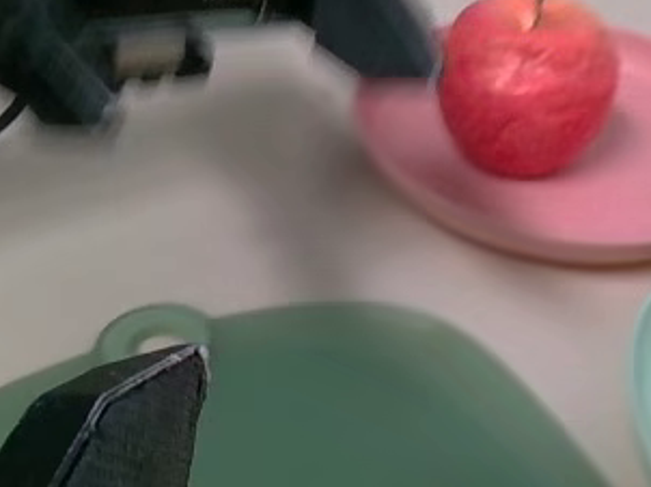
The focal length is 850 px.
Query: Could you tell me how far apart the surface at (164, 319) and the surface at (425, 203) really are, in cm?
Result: Somewhere around 11.1 centimetres.
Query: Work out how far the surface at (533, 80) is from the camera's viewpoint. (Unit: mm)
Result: 340 millimetres, roughly.
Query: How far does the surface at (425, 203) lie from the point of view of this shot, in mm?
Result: Around 340 millimetres.
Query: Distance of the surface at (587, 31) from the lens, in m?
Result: It's about 0.348 metres away.
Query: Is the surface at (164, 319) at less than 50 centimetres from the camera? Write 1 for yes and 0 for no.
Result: 1
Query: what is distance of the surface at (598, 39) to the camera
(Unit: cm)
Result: 34.9 centimetres, roughly.
